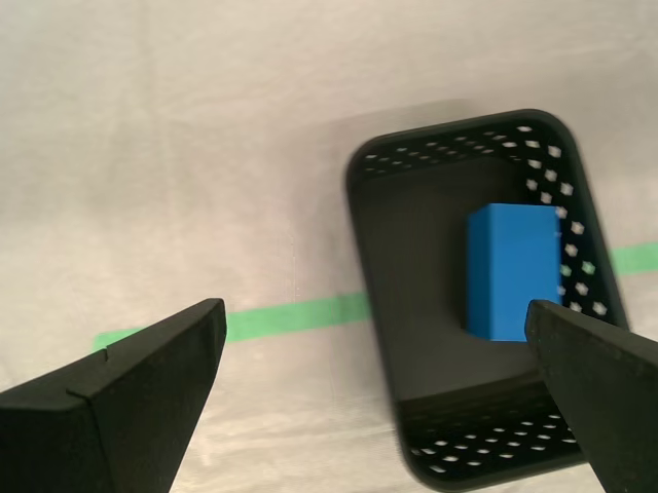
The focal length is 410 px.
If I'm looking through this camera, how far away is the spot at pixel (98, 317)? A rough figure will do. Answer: 266 mm.
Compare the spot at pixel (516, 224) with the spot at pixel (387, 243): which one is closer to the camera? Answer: The spot at pixel (516, 224).
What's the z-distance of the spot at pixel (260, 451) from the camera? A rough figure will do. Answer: 258 mm.
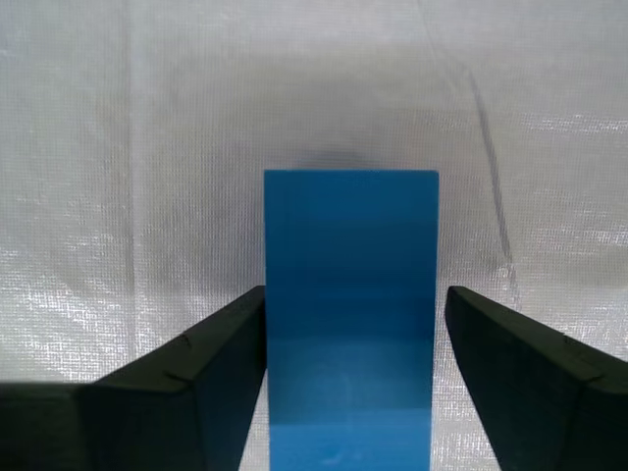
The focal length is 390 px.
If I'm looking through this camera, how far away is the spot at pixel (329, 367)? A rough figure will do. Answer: 92 mm.
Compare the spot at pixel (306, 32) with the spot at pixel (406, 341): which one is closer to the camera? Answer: The spot at pixel (406, 341).
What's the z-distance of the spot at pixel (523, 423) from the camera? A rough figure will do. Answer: 71 mm.
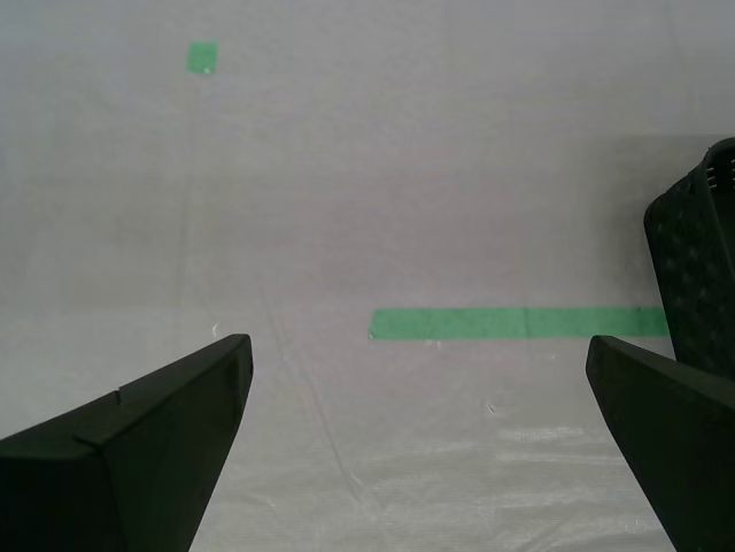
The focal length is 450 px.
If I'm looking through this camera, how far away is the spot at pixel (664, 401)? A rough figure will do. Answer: 80 mm.
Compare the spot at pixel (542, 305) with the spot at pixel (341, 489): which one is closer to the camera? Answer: The spot at pixel (341, 489).
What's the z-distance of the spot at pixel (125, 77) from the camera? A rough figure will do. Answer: 300 mm.
